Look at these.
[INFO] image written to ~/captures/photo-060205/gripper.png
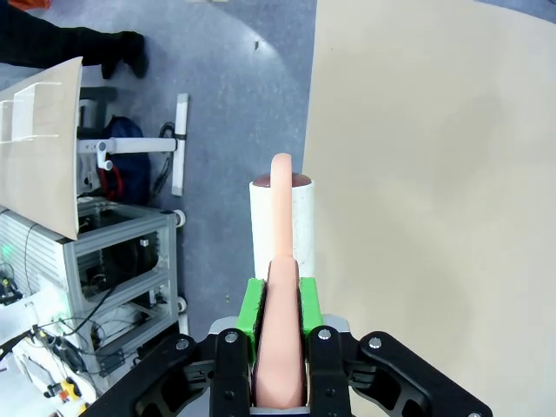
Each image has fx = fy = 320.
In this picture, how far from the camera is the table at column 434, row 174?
~0.319 meters
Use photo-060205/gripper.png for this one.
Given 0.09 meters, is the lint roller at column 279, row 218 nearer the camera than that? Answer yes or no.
no
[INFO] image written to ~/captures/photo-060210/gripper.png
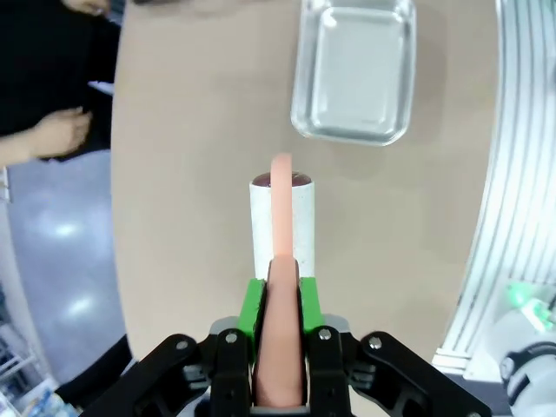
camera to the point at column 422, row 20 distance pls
~0.314 meters
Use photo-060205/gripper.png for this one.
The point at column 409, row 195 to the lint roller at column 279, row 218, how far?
~0.223 meters
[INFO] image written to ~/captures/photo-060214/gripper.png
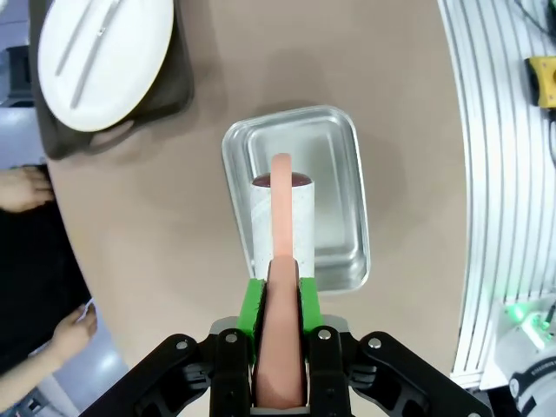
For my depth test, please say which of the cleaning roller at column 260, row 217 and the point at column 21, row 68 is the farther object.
the point at column 21, row 68
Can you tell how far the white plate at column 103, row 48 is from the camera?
~0.331 meters
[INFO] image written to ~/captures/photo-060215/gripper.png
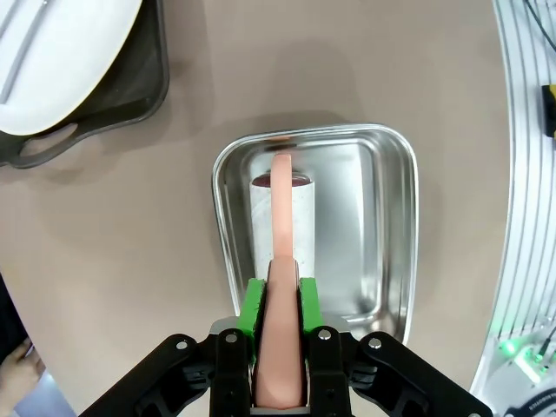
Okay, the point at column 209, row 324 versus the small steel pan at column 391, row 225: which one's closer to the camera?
the small steel pan at column 391, row 225
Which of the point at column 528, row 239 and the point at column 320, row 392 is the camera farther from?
the point at column 528, row 239
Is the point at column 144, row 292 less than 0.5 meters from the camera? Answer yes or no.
yes
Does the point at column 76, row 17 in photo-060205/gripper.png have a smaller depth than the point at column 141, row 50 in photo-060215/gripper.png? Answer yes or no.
no
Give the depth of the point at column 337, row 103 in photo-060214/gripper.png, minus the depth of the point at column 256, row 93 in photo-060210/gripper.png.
-0.095 meters
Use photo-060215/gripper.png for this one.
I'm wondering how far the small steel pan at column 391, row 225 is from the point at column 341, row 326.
~0.138 meters
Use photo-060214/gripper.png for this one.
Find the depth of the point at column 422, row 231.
~0.333 meters
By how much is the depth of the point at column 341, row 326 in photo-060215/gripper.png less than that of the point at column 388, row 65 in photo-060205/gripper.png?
0.202 meters
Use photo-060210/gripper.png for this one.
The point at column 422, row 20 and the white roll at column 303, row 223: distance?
~0.320 meters
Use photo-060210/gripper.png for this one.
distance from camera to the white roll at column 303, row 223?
~0.195 meters
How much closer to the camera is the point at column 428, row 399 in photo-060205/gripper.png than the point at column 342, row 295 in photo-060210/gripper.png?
0.357 meters
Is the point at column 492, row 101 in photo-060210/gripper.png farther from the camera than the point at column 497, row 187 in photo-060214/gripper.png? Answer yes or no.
no
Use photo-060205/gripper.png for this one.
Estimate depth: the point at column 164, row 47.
~1.436 meters
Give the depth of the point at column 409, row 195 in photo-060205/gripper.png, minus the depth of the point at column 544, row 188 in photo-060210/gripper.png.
-0.083 meters
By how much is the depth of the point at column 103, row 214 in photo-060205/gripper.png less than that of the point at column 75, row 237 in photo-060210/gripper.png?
0.260 meters
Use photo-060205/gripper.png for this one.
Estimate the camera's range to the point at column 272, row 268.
~0.155 meters
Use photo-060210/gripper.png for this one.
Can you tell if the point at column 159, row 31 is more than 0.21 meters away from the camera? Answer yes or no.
yes
